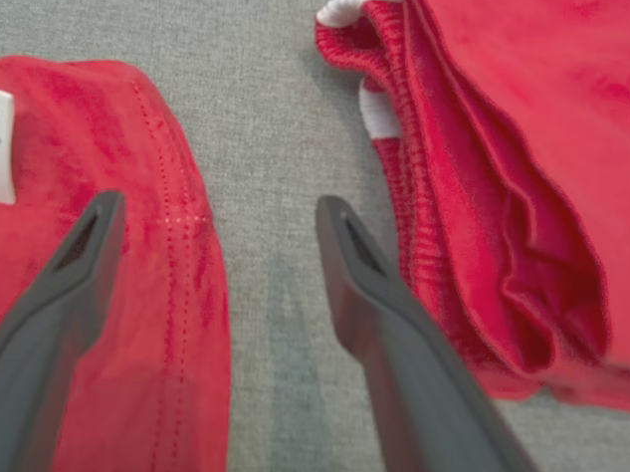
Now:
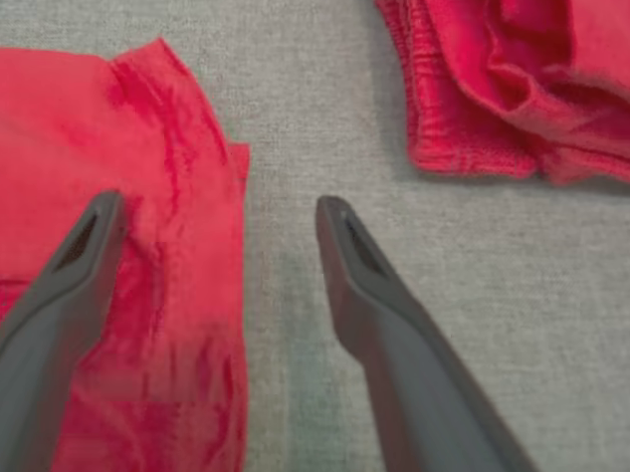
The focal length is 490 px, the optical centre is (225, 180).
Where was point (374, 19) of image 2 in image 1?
[370, 162]
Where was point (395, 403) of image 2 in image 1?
on the gripper
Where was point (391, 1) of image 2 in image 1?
[392, 146]
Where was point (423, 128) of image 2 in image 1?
hidden
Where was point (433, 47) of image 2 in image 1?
[438, 248]
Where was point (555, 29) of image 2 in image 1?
[589, 272]
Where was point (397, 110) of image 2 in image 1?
hidden
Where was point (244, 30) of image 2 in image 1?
[223, 162]
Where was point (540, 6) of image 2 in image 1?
[573, 241]
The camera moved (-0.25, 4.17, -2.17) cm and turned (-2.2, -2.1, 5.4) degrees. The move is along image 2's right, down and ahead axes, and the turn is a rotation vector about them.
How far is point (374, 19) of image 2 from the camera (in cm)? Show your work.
In image 1: (370, 162)
Lens distortion: small
Corrected for the turn = (370, 162) rotated by (2.2, 2.1, -5.4) degrees = (387, 128)
Parallax in y = 128 - 19 = 109 px
Pixels from centre = 128 - 180 = -52 px
Depth = (focal length * move down - pixels from centre * move ahead) / parallax = (490 * 4.17 - (-52) * (-2.17)) / 109 = (2043.3 - 112.84) / 109 = 1930.46 / 109 = 17.7 cm
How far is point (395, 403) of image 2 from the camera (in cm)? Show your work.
In image 1: it moves with the camera, so can't triangulate
Estimated depth ≈ 6.8 cm
